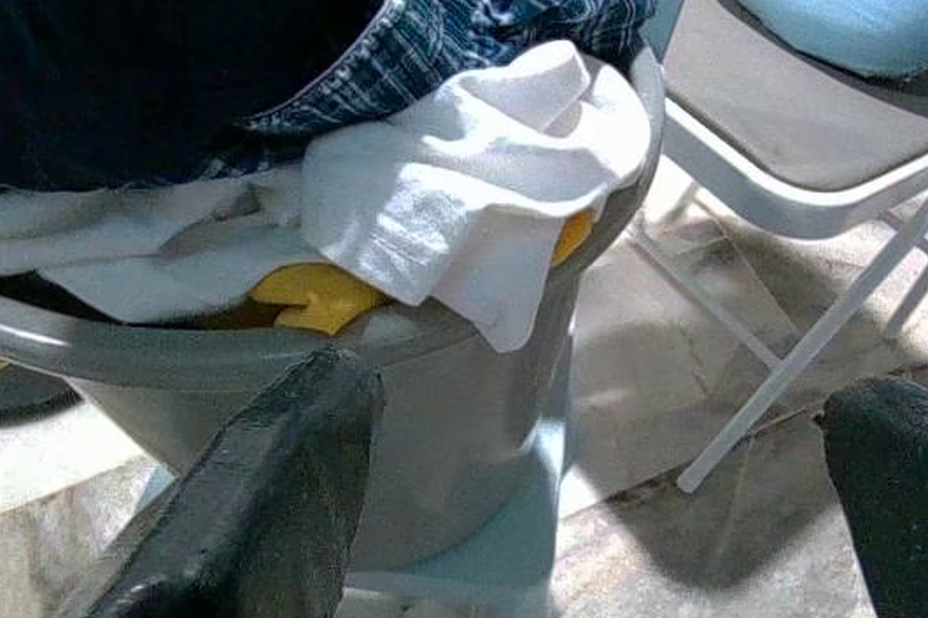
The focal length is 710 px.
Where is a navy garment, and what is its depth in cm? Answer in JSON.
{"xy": [128, 58], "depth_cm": 16.9}
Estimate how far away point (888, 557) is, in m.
0.086
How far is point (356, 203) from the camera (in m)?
0.197
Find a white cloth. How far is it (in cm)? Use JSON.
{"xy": [443, 202], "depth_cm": 19.4}
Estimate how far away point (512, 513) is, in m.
0.520
